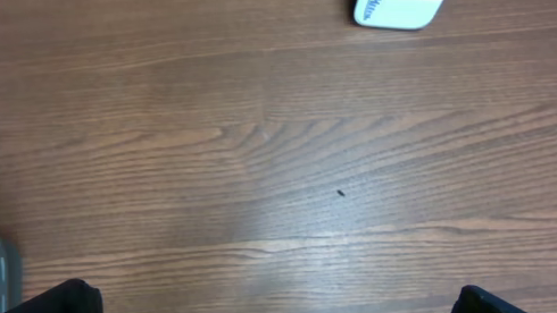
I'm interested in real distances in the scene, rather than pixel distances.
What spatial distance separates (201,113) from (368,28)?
8.62 inches

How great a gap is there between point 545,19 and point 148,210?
20.14 inches

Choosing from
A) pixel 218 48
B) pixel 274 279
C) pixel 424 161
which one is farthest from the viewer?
pixel 218 48

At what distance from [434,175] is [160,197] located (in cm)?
28.7

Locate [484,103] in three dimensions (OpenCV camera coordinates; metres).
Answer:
(0.232, -0.059, 0.419)

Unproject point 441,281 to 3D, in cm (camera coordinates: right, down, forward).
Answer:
(16.1, 12.5, 36.1)

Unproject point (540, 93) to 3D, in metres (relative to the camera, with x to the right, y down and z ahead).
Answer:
(0.299, -0.072, 0.426)

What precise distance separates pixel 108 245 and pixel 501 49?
0.488 metres

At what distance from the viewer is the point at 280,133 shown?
0.398 meters

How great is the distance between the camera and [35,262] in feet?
1.148

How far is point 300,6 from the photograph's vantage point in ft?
1.460

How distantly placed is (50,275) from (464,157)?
44.0 cm

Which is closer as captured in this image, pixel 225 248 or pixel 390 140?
pixel 225 248

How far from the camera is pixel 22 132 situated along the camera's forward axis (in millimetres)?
387

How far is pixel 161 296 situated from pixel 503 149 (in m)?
0.388

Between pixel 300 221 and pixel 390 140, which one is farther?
pixel 390 140

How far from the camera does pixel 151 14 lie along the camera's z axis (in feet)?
1.425

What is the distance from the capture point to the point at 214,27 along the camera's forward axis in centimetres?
43.2

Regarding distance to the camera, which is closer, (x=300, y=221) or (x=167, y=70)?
(x=300, y=221)

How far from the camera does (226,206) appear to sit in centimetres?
37.3

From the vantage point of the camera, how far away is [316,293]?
1.159ft

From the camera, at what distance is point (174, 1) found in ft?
1.444

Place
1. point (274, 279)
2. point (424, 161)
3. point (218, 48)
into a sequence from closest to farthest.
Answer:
1. point (274, 279)
2. point (424, 161)
3. point (218, 48)
